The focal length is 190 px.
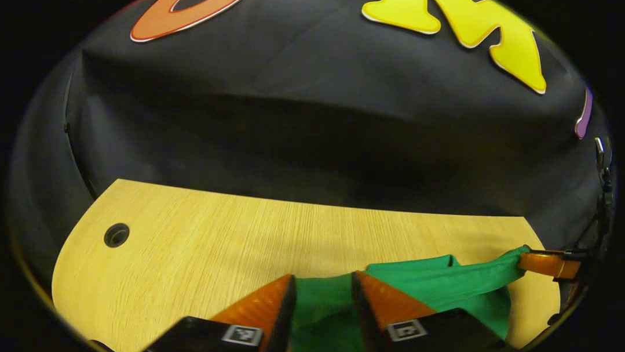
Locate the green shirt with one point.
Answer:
(450, 276)

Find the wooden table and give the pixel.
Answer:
(190, 248)

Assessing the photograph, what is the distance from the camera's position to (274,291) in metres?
0.088

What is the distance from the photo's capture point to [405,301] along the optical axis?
6.7cm

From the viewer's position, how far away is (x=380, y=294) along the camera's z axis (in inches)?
3.07

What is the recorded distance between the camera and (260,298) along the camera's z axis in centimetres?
8.0
